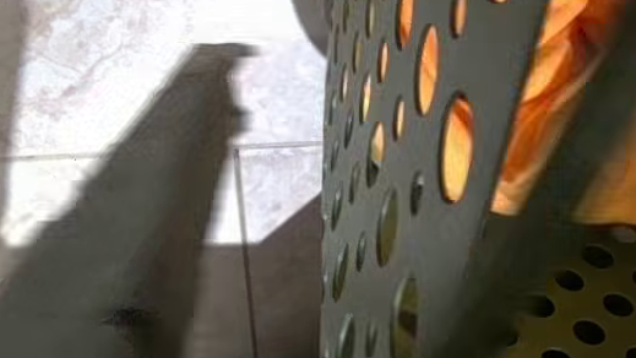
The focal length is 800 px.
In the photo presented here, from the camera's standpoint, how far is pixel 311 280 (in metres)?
0.547

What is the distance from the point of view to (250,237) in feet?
1.718

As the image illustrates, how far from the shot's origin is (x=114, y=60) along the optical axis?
45.3 centimetres

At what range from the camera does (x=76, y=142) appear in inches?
18.85

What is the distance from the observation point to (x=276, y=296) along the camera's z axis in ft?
1.811

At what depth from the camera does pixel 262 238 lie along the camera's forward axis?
0.526 metres

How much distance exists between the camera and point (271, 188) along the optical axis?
1.662 feet
